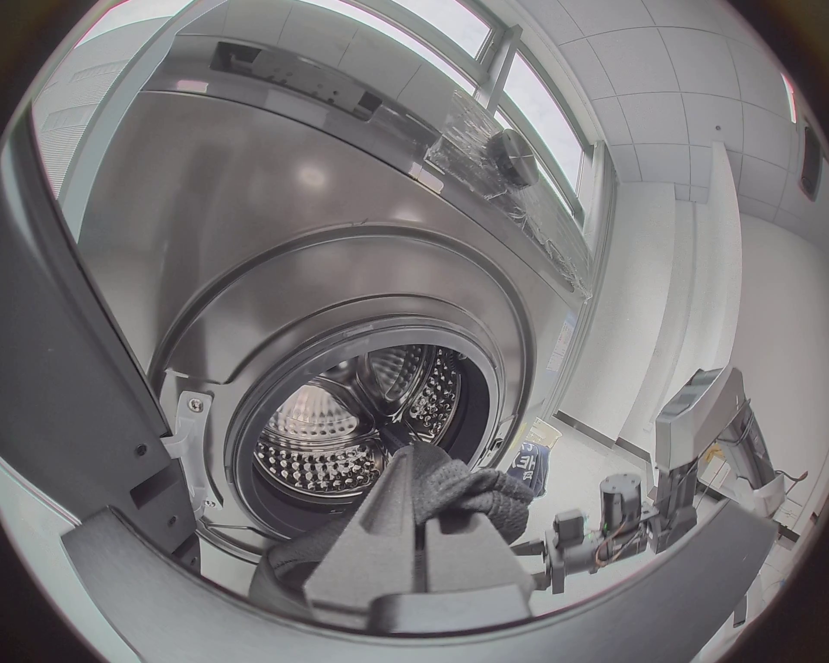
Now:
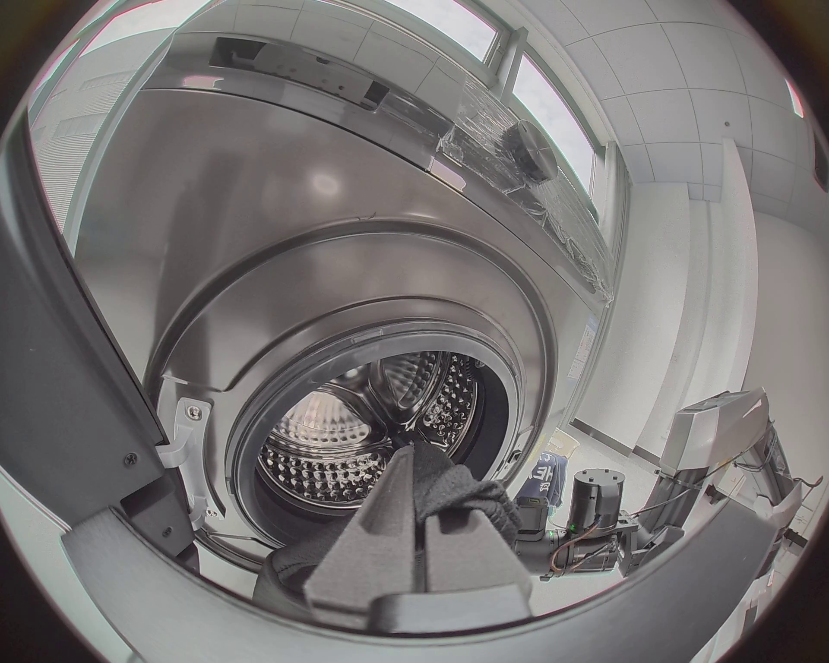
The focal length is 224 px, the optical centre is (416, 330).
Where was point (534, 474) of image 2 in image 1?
[517, 463]
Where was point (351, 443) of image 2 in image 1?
[339, 435]
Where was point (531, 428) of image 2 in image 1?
[512, 418]
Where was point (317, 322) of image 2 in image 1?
[311, 318]
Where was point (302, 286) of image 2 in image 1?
[298, 285]
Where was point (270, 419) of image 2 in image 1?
[268, 410]
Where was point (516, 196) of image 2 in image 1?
[497, 201]
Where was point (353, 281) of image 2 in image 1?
[345, 281]
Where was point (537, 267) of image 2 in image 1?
[517, 267]
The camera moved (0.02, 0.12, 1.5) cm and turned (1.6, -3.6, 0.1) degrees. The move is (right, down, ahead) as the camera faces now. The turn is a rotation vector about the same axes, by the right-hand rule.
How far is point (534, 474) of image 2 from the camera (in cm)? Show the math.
In image 1: (517, 463)
Lens distortion: too large to triangulate
Estimated depth ≈ 50.7 cm
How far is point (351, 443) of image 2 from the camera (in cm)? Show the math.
In image 1: (339, 435)
Lens distortion: too large to triangulate
Estimated depth ≈ 48.8 cm
